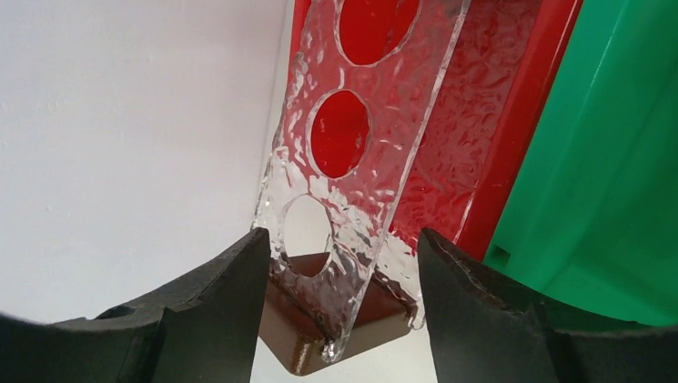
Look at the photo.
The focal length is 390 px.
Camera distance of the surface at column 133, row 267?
approximately 36.5 centimeters

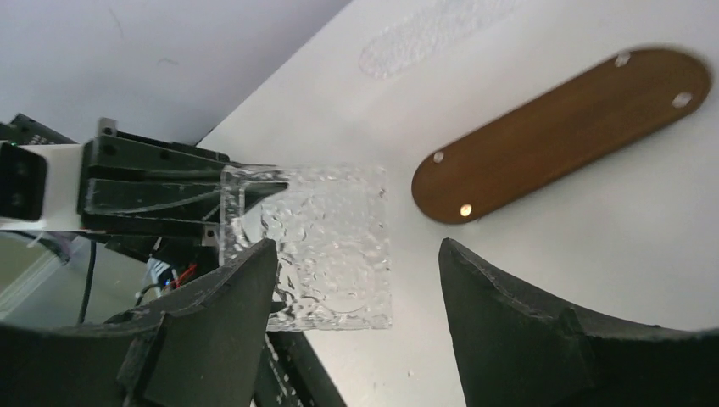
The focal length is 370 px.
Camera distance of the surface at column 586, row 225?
approximately 34.9 centimeters

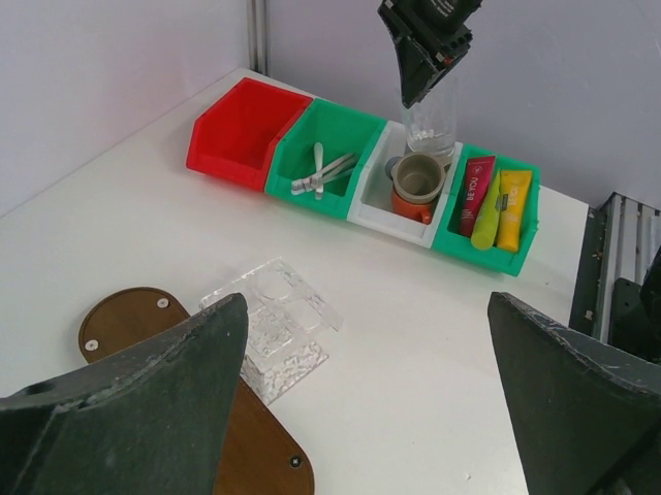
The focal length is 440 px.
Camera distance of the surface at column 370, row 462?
approximately 42.9 centimeters

